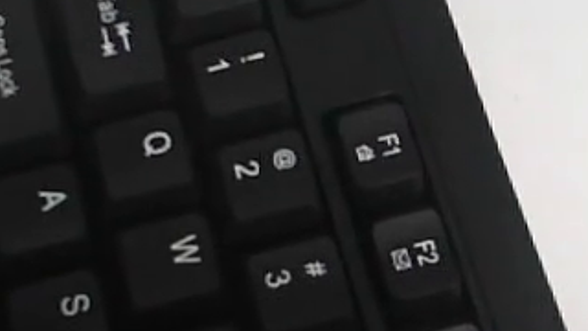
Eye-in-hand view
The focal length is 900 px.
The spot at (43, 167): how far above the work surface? Its height is 0.017 m.
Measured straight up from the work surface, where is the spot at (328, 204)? Its height is 0.016 m.
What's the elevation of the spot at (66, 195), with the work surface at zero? It's 0.018 m up.
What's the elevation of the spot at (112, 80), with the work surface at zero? Its height is 0.018 m.
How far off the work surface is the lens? The camera is at 0.159 m.
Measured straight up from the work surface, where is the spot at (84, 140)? Its height is 0.017 m.
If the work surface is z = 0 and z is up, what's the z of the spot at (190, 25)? Its height is 0.018 m.
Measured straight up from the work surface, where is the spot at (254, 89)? Its height is 0.018 m.
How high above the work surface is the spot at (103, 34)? Its height is 0.018 m.
